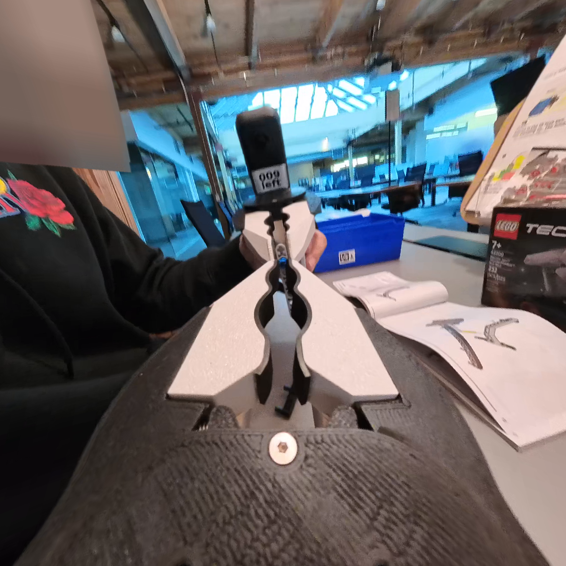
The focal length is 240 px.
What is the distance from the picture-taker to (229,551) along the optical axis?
0.04m

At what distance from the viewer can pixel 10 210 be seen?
20.5 centimetres

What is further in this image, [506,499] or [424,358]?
[424,358]

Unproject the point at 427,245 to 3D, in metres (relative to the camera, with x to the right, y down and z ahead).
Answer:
(0.410, -0.108, 0.675)

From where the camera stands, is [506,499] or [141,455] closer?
[141,455]

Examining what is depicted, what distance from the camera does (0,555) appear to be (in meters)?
0.14

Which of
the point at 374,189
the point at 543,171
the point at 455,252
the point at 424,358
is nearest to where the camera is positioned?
the point at 424,358

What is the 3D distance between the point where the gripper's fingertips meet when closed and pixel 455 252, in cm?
61.1

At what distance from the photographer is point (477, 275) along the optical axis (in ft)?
1.46

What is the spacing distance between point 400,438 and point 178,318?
0.38 m

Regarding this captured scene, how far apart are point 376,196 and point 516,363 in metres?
4.06

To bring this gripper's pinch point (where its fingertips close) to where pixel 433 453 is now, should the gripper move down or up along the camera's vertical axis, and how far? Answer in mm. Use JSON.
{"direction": "down", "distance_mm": 52}

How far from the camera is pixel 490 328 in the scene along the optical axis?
0.25m

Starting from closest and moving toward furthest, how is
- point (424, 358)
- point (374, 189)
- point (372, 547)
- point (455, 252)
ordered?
point (372, 547), point (424, 358), point (455, 252), point (374, 189)

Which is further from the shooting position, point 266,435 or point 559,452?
point 559,452

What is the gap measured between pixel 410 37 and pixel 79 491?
22.647 feet

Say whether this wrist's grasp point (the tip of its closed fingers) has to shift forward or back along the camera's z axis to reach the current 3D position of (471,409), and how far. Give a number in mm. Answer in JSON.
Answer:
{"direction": "forward", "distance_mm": 53}

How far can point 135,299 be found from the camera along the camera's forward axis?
0.37m

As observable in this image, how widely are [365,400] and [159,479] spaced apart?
4.9 cm

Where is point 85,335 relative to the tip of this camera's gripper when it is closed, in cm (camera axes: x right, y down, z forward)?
(-21.1, 7.1, 10.0)

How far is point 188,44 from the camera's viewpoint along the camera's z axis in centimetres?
382.4

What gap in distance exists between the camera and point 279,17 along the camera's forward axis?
3613 mm

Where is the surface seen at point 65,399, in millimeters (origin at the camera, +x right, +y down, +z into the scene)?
(-163, 87, 178)

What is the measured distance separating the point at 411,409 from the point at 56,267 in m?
0.31

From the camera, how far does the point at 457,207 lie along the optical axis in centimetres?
475.6

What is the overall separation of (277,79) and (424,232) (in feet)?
17.10

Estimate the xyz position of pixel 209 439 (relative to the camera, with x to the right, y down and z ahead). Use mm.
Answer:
(-16, 33, 51)
